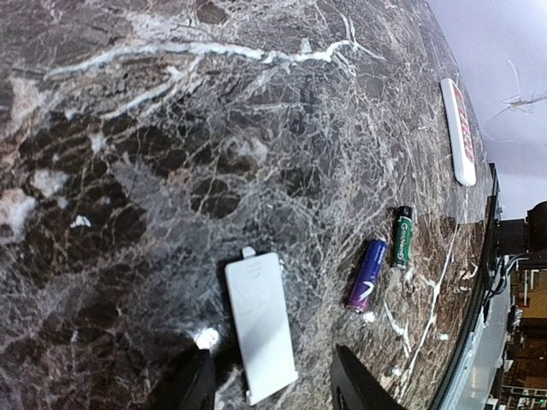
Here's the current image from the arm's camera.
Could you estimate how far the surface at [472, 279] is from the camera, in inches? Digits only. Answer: 12.5
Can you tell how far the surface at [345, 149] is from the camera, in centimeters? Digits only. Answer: 15.6
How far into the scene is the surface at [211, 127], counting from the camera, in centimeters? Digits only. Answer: 10.7
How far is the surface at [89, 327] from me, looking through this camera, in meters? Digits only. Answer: 0.074
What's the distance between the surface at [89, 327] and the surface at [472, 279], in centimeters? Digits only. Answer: 41.4
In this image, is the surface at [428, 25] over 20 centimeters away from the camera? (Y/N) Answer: Y
